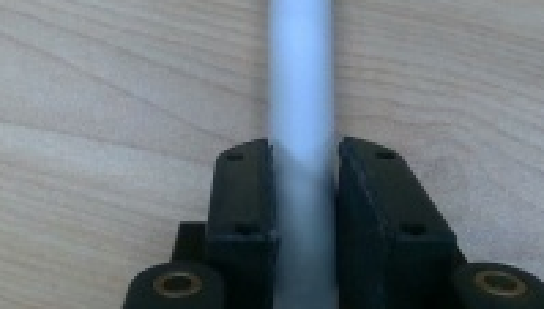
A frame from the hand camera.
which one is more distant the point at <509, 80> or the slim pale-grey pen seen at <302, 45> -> point at <509, 80>
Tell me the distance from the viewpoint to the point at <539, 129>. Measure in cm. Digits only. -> 12.1
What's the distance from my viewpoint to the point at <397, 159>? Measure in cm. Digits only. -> 8.9
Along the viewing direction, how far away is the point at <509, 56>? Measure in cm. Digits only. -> 12.6
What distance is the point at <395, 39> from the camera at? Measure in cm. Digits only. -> 12.7
